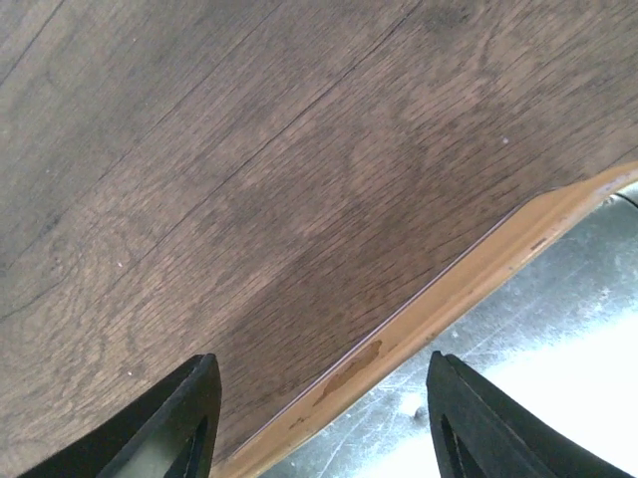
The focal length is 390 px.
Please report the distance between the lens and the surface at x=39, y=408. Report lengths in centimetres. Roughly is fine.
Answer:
19 cm
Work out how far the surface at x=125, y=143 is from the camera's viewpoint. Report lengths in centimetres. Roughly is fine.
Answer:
17 cm
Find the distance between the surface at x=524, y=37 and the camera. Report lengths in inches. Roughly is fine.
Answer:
5 in
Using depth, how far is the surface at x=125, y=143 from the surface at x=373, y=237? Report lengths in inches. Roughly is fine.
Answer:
5 in
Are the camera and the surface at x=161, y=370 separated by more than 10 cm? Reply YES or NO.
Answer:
YES
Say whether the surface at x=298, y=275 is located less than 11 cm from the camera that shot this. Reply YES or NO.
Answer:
NO
